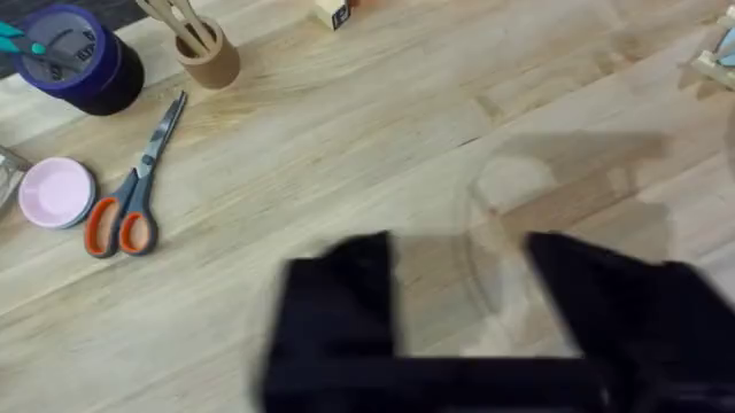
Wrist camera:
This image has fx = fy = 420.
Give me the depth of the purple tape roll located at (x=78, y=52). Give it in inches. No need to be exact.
17 inches

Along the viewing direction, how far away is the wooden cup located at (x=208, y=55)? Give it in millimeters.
448 millimeters

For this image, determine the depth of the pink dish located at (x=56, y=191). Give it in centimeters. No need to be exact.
47 centimeters

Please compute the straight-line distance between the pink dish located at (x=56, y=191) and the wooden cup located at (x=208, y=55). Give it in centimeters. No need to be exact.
23 centimeters

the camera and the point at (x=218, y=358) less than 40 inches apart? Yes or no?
yes

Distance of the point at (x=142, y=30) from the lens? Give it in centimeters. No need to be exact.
52 centimeters

